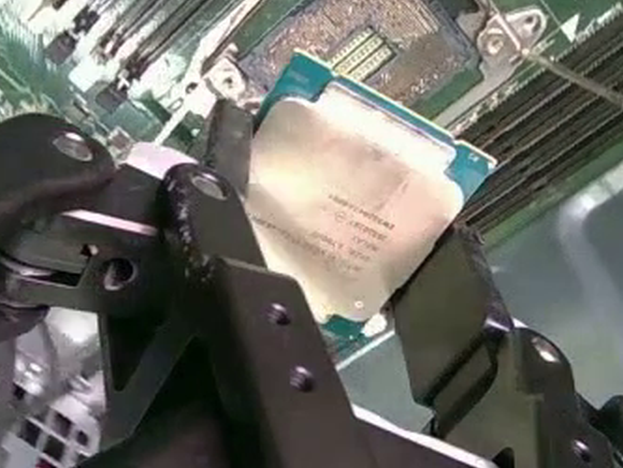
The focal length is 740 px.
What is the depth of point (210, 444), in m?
0.074
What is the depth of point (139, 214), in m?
0.109
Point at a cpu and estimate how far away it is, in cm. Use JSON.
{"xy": [350, 212], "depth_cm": 14.5}
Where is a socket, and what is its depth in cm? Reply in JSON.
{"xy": [371, 27], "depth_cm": 23.3}
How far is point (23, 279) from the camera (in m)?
0.100
